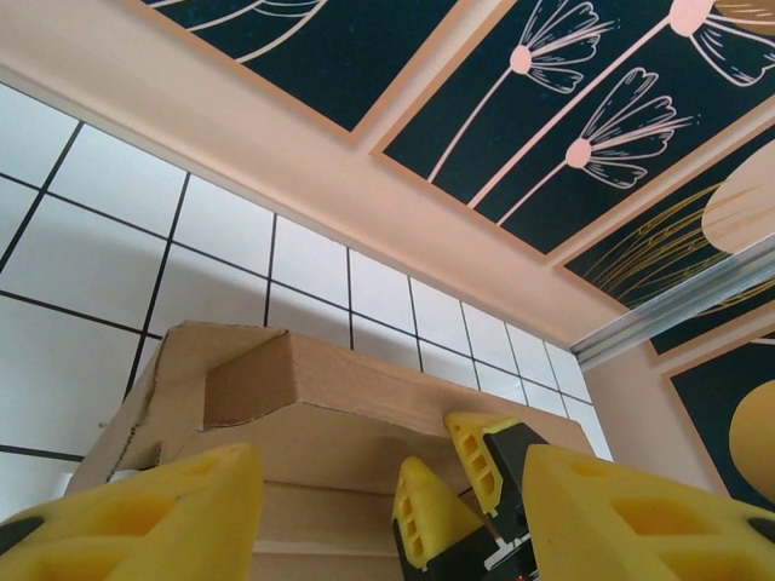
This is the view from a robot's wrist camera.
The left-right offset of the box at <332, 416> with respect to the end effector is 2.9 cm left.
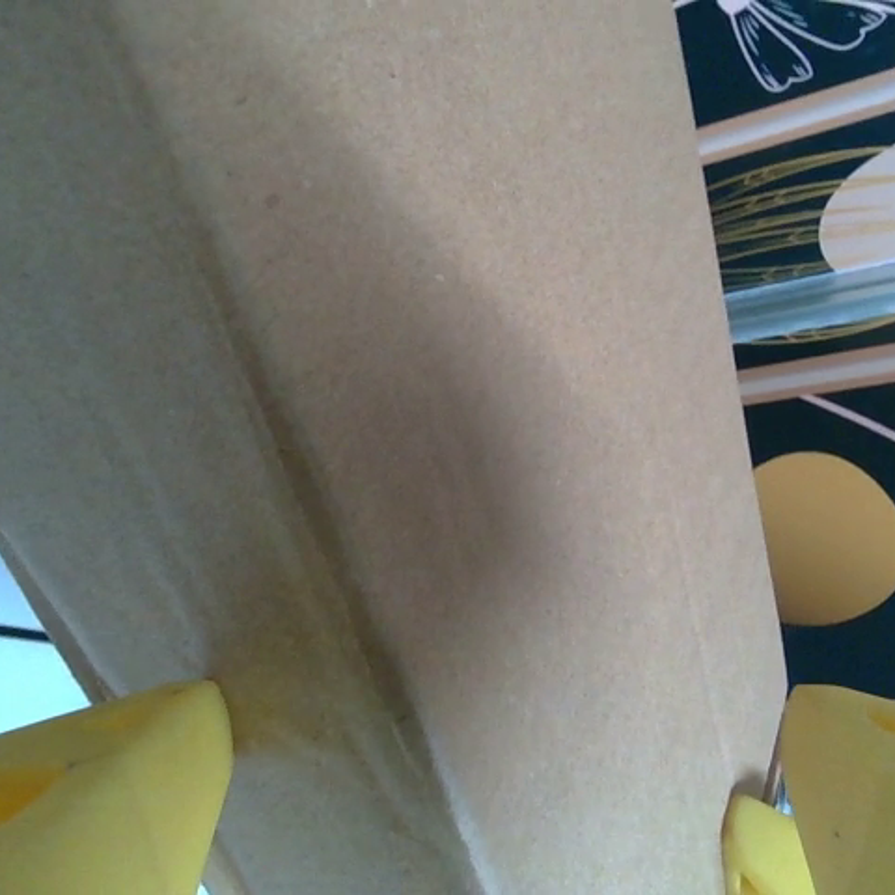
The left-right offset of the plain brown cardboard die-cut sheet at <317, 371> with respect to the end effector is 2.0 cm left.
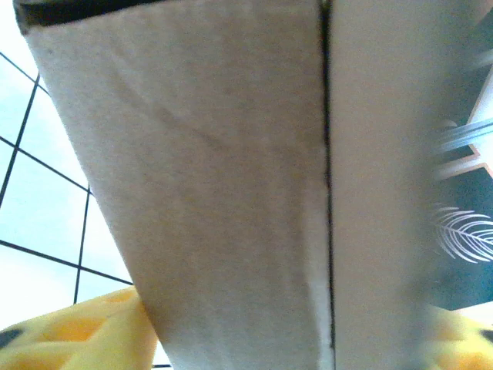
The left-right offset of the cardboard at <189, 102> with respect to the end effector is 1.0 cm left.
